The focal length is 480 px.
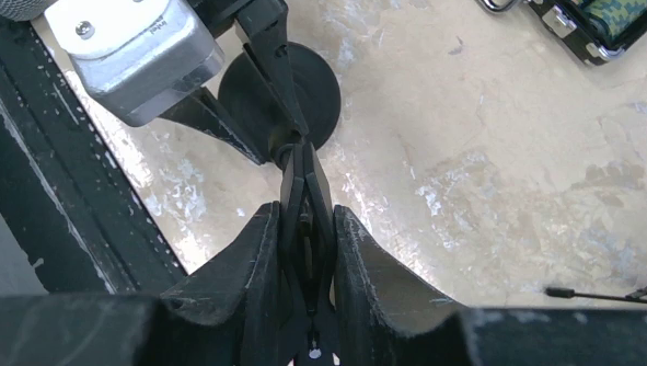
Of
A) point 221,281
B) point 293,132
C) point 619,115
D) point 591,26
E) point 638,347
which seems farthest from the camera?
point 619,115

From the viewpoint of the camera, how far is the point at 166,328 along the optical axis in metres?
0.039

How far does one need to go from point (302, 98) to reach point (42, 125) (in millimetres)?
248

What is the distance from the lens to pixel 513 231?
456mm

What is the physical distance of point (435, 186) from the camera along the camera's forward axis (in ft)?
1.494

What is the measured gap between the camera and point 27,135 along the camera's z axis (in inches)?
17.24

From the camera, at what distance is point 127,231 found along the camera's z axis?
0.438m

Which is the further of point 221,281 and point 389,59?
point 389,59

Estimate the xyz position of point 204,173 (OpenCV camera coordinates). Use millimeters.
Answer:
(-113, -9, 448)

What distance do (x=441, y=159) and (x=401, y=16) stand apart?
0.146m

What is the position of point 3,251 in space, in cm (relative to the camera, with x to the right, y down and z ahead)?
(-29.3, 6.3, 42.8)

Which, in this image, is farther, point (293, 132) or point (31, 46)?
point (31, 46)

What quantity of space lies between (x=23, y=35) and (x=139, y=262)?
248mm

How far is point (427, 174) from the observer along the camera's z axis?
0.456 m

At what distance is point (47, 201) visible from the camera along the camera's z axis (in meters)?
0.433

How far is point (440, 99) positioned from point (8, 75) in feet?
1.372

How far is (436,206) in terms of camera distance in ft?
1.491

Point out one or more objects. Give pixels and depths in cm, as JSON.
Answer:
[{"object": "thin black clip", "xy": [299, 180], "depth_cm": 13.0}, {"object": "black rail", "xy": [58, 195], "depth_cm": 43.5}]
